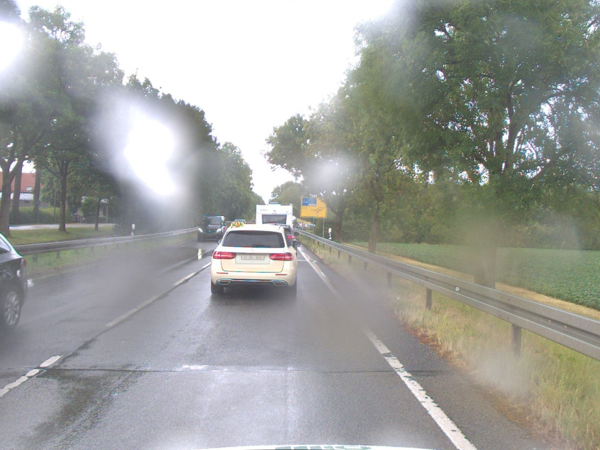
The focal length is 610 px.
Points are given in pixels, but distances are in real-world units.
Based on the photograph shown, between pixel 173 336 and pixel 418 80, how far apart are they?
769 centimetres

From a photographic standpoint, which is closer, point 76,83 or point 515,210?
point 515,210

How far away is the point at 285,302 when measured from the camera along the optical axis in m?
11.9

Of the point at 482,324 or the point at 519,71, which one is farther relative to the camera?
the point at 519,71

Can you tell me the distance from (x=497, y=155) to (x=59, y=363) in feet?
42.5

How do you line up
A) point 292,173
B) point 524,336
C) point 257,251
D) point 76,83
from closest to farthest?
point 524,336 < point 257,251 < point 76,83 < point 292,173

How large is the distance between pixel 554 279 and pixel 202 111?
44325 mm

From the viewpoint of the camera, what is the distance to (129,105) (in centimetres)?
4323

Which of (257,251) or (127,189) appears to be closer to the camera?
(257,251)

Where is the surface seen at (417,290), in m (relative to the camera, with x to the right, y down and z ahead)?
(2.83, 1.50, 14.61)

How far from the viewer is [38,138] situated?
38.1 meters

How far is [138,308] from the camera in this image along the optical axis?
1081 cm

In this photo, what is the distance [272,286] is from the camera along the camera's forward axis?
470 inches

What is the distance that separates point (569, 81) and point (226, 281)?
779cm

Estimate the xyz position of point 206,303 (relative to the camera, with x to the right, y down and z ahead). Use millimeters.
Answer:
(-1805, 1445, 11648)

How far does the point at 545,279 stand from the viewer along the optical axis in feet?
99.6

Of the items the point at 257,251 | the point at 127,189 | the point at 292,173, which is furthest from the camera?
the point at 292,173

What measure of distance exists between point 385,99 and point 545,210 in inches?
170

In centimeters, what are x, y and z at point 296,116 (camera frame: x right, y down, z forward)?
(-27, -896, 5241)

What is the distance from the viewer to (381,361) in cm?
682

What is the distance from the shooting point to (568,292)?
82.4 feet

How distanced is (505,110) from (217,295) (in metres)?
9.82

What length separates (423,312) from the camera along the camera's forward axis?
32.9 feet
